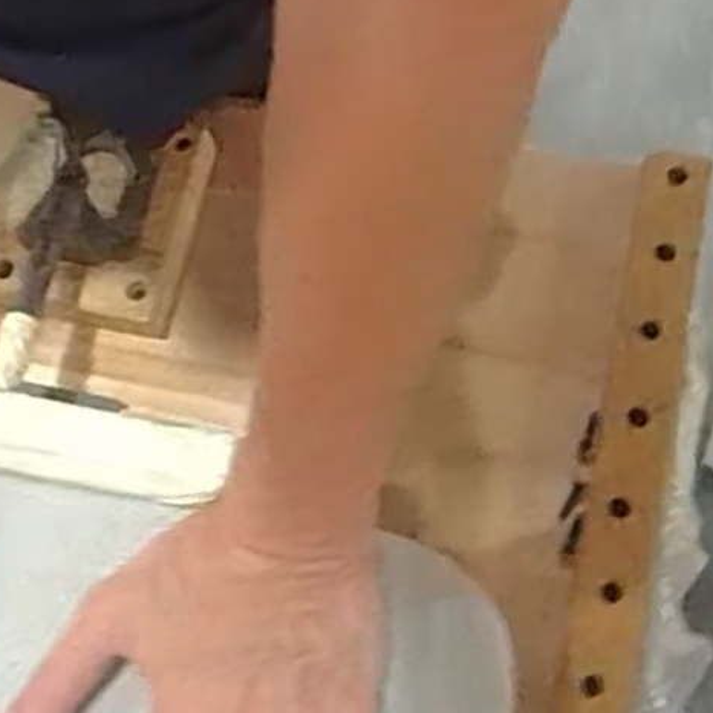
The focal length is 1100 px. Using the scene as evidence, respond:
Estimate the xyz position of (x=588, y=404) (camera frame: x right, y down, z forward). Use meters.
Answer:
(0.105, 0.022, 0.492)

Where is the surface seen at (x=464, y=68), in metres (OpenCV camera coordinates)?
(0.021, -0.055, 0.215)

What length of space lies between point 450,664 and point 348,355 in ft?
0.59

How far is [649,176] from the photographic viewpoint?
51.2 cm

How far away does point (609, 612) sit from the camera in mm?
455

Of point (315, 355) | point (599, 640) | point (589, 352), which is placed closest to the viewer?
point (315, 355)

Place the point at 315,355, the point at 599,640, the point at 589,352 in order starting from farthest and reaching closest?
the point at 589,352 → the point at 599,640 → the point at 315,355

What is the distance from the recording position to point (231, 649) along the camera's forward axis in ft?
1.28

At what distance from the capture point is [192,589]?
1.302 ft

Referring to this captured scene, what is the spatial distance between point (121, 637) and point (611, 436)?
8.73 inches

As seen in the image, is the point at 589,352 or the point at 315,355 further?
the point at 589,352

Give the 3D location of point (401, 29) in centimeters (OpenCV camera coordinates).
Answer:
(0.9, -6.3, 22.0)

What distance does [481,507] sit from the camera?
1.618ft

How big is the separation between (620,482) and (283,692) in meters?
0.18

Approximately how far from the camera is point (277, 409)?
0.34 metres

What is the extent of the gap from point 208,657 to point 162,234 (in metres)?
0.21

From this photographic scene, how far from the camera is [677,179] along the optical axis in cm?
50.8

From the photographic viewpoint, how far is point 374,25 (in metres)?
0.23

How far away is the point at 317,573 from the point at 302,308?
12.9 centimetres

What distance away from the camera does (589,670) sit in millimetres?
452

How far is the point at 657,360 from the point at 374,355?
242mm
